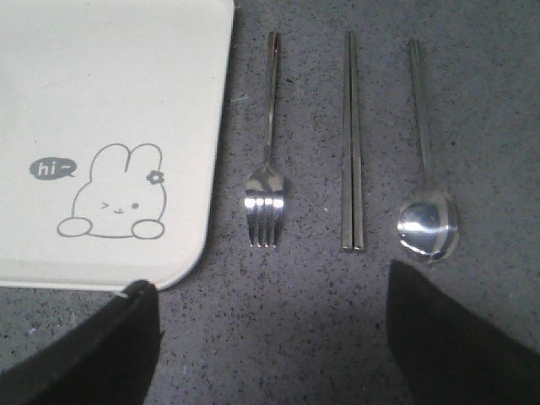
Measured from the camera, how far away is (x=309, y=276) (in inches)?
9.75

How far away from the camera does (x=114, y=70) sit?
326 mm

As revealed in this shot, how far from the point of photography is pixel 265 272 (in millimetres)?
249

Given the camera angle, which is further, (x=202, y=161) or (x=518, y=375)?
(x=202, y=161)

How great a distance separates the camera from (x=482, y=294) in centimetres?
24.0

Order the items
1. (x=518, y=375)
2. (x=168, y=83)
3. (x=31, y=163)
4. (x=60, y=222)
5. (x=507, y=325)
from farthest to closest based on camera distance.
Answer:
(x=168, y=83), (x=31, y=163), (x=60, y=222), (x=507, y=325), (x=518, y=375)

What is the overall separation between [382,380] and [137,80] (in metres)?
0.264

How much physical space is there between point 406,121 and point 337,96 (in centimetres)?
5.3

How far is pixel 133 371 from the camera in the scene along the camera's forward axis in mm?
97

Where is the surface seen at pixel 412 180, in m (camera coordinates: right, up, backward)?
(0.096, 0.008, -0.276)

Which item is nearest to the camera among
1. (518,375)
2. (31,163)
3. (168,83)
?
(518,375)

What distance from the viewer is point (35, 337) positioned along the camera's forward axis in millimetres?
235

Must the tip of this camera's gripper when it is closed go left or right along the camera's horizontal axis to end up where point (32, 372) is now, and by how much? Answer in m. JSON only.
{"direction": "left", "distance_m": 0.043}

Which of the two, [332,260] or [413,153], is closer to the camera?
[332,260]

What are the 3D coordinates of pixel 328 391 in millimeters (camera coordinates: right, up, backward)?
(32, -104, -219)

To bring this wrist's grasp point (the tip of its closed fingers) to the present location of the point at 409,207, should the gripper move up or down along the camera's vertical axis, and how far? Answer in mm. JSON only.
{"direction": "up", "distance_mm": 23}

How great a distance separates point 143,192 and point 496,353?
0.236 meters

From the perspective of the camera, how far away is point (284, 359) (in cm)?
22.7

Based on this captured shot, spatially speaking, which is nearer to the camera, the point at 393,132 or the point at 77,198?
the point at 77,198

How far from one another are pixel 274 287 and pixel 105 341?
0.550ft

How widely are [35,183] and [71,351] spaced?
0.237 metres

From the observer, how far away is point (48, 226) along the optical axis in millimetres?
265

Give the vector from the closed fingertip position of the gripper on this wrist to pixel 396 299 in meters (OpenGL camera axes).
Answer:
(0.031, 0.004, 0.006)

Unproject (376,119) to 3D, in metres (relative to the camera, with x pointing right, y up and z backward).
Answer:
(0.079, 0.053, -0.299)

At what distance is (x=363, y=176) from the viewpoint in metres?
0.278

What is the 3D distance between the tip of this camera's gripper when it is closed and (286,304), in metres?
0.128

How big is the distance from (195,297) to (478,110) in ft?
0.770
